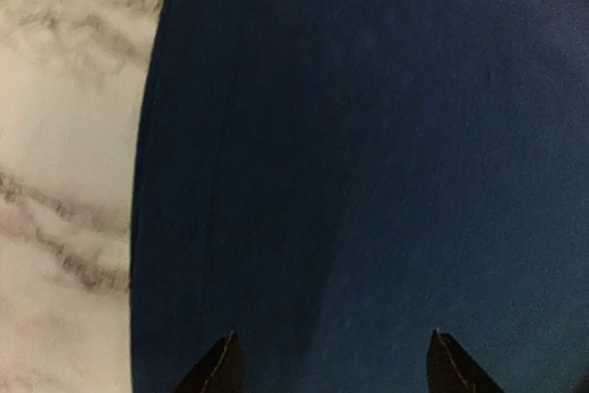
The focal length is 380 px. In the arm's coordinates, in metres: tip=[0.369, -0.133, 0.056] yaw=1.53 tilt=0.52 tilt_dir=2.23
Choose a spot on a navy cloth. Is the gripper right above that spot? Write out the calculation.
Navy cloth: at (411, 131)
Where the gripper would land: (283, 285)
Error right in the picture ~ 0.056 m
Error up in the picture ~ 0.056 m
Picture right, in the arm's axes = (cos(yaw), sin(yaw)) = (cos(1.53), sin(1.53)) = (0.041, 0.999)
Picture up, in the arm's axes = (-sin(yaw), cos(yaw)) = (-0.999, 0.041)
Move = error right * picture right + error up * picture up = 0.056 * (0.041, 0.999) + 0.056 * (-0.999, 0.041) = (-0.054, 0.058) m
Goal = tip + move = (0.369, -0.133) + (-0.054, 0.058) = (0.315, -0.075) m
Distance to move = sqrt((-0.054)**2 + 0.058**2) = 0.079 m
Lined up (within 0.02 m)? 0.079 >= 0.02, so no
